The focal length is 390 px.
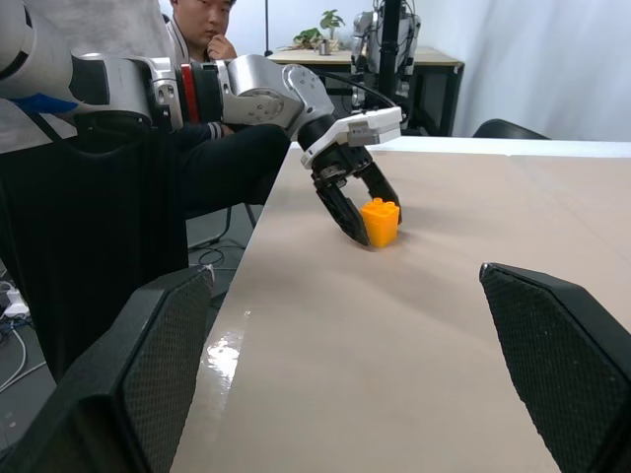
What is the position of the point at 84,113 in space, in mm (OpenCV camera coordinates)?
(-182, -99, 315)

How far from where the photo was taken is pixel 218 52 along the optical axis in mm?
1172

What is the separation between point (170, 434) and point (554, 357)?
0.072 meters

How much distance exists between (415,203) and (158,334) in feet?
1.450

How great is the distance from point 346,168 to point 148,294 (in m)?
0.321

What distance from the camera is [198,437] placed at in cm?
21.4

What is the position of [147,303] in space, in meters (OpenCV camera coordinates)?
(-0.030, 0.013, 0.073)

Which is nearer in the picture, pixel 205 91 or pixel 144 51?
pixel 205 91

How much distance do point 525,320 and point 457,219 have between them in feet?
1.248

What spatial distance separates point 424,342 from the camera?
0.897ft

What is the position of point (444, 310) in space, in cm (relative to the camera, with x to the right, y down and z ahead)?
(10.5, 5.8, 30.4)

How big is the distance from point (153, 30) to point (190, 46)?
0.672m

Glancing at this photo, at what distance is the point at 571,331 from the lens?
0.068 metres

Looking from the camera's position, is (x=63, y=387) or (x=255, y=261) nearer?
(x=63, y=387)

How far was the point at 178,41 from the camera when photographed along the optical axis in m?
1.057

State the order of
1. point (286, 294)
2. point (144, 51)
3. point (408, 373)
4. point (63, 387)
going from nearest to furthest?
point (63, 387) → point (408, 373) → point (286, 294) → point (144, 51)

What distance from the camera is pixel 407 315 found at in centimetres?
29.9

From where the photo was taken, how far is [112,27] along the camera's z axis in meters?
0.500

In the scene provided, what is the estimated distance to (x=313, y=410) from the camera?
0.227m

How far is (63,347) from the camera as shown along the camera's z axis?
64.2 cm

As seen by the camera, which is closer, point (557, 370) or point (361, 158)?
point (557, 370)

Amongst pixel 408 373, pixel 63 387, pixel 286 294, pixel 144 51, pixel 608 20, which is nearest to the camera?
pixel 63 387
